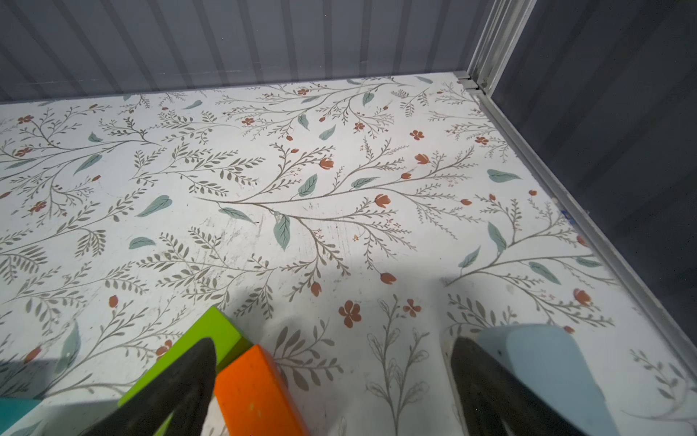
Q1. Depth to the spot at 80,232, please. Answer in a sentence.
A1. The spot at 80,232 lies at roughly 223 mm from the camera.

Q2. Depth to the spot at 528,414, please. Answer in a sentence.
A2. The spot at 528,414 lies at roughly 60 mm from the camera.

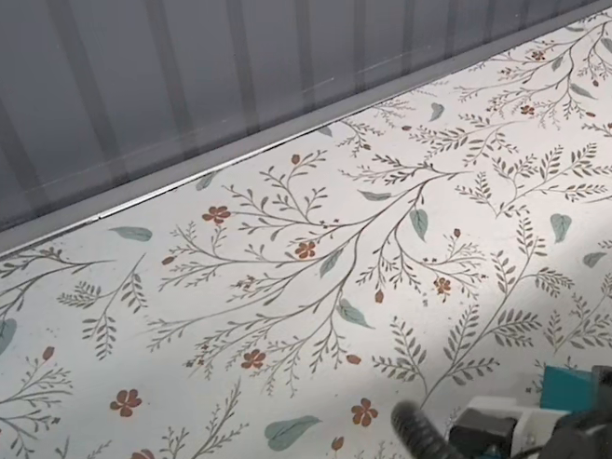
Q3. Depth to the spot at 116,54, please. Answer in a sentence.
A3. The spot at 116,54 lies at roughly 507 mm from the camera.

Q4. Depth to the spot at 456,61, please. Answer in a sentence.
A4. The spot at 456,61 lies at roughly 637 mm from the camera.

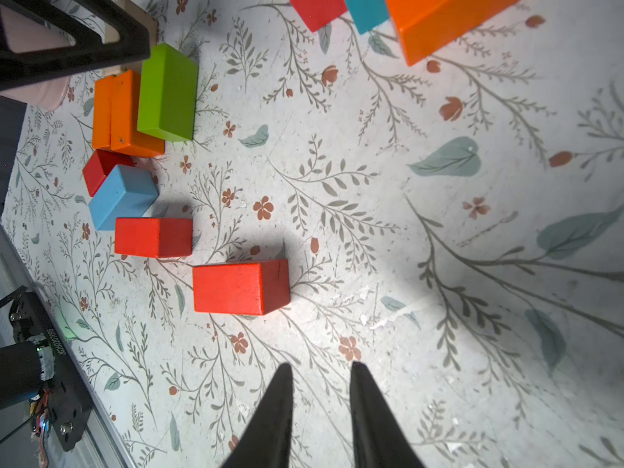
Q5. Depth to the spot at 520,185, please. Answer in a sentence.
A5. The spot at 520,185 lies at roughly 118 mm from the camera.

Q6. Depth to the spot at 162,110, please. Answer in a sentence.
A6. The spot at 162,110 lies at roughly 203 mm from the camera.

